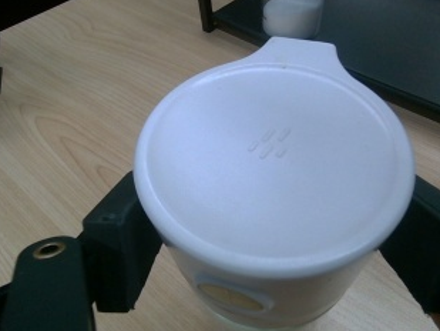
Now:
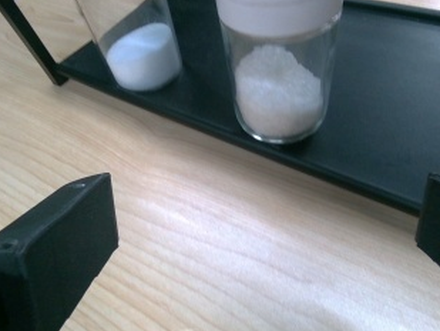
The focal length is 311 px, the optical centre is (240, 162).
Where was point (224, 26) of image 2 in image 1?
out of view
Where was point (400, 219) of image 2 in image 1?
out of view
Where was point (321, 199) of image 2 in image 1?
out of view
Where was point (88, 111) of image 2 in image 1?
[237, 53]
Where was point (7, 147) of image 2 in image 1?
[174, 70]
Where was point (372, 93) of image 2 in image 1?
out of view
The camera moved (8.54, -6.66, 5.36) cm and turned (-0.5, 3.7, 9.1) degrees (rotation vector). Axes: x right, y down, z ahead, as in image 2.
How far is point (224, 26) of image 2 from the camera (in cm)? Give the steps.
In image 1: out of view, so can't triangulate
Depth ≈ 14.6 cm
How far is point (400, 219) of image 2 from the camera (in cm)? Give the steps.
In image 1: out of view, so can't triangulate
Depth ≈ 17.6 cm
